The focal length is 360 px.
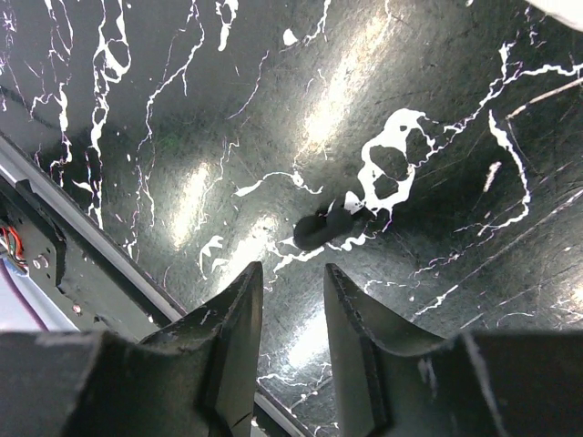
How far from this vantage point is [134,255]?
26.2cm

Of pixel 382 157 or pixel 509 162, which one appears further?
pixel 382 157

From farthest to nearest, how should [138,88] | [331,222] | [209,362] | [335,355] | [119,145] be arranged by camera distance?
1. [119,145]
2. [138,88]
3. [331,222]
4. [335,355]
5. [209,362]

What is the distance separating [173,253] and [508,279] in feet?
0.625

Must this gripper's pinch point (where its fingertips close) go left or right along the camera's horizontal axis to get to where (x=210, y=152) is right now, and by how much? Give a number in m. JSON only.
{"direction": "left", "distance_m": 0.041}

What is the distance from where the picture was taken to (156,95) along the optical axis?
0.186 meters

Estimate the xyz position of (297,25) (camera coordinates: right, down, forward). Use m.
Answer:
(0.001, -0.075, 0.135)

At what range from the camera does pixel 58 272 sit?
329 mm

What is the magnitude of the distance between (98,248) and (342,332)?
269mm

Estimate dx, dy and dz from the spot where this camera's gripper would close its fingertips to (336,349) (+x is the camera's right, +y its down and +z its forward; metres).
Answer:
(0.014, 0.017, -0.048)

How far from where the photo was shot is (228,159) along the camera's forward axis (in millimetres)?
179

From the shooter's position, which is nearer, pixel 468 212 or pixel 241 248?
pixel 468 212

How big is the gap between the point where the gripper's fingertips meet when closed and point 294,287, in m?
0.044

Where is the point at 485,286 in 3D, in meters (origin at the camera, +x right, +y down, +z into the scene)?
(0.074, 0.025, 0.137)

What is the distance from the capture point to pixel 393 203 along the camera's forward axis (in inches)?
5.66

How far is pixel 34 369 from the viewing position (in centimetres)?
3.2

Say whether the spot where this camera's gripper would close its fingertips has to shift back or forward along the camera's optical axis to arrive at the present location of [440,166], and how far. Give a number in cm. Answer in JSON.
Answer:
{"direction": "back", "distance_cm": 2.1}

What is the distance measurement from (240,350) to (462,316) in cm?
10.1

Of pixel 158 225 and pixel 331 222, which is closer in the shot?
pixel 331 222

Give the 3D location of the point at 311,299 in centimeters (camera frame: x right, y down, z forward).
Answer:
(0.9, 4.0, 18.7)

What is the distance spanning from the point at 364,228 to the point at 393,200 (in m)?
0.019

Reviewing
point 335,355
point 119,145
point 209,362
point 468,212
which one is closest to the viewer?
point 209,362

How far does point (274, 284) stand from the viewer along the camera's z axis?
0.198 m

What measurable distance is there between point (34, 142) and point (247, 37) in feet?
0.723

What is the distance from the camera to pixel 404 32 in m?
0.118

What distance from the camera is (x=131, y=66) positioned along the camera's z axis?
0.187 metres

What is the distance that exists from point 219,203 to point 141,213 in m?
0.073
